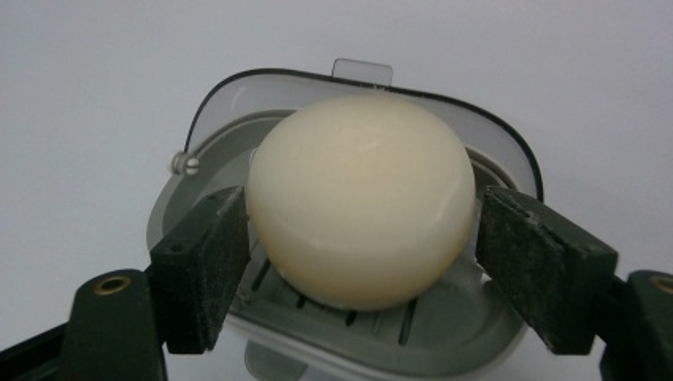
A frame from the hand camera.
[INFO] the point at 129,235 range from camera: 18.3 cm
[INFO] the point at 615,26 camera depth: 16.3 cm
[INFO] camera depth of the point at 123,267: 17.8 cm
[INFO] the point at 653,69 depth from viewpoint: 15.3 cm
[INFO] nearer the camera, the point at 592,202 or the point at 475,96: the point at 592,202
[INFO] the point at 129,235 distance from the point at 653,69: 26.6 cm
